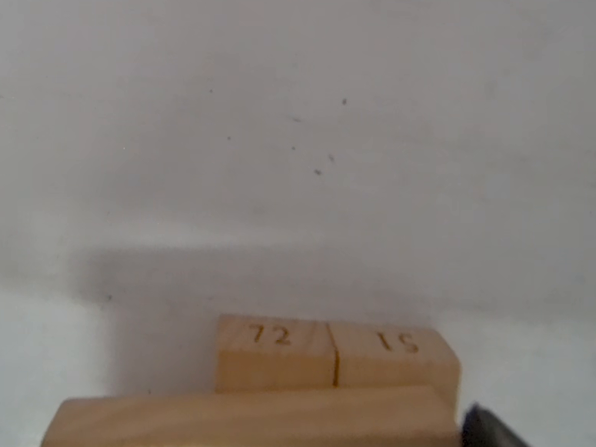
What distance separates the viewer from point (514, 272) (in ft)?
0.413

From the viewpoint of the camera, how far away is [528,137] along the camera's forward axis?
0.389 ft

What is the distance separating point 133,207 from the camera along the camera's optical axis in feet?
0.371

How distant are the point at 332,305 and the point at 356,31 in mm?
57

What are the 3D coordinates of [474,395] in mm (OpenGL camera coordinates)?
(39, -35, -133)

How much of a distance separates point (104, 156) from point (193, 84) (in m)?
0.025

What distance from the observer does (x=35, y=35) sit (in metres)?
0.101

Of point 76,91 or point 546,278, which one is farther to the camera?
point 546,278

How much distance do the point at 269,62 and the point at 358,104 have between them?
21mm

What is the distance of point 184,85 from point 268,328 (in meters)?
0.053

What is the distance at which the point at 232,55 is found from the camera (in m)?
0.107

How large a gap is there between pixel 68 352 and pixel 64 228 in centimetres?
2.8

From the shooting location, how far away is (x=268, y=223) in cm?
11.7

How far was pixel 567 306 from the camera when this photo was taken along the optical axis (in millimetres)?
129

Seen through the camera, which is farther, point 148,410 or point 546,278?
point 546,278

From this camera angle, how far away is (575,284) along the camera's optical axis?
0.128 m

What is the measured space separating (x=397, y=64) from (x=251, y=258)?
51 millimetres

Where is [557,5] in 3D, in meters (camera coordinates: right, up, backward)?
(0.053, 0.044, -0.112)

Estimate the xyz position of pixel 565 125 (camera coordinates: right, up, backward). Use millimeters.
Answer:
(56, 21, -119)

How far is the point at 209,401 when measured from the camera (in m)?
0.106
